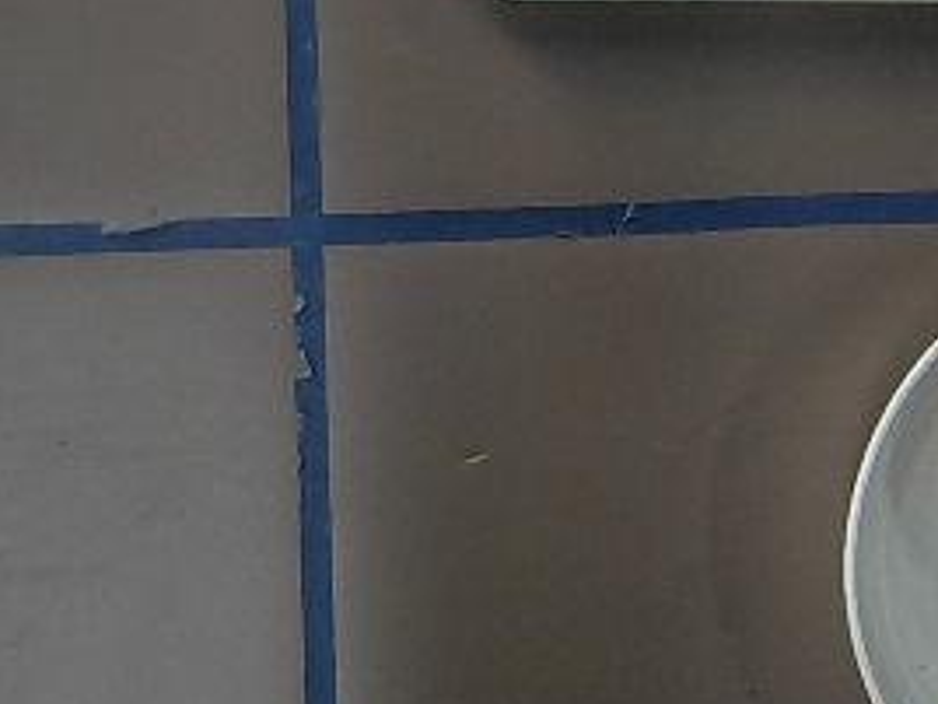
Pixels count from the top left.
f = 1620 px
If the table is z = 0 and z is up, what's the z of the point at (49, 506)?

0 centimetres.

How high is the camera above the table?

51 centimetres.

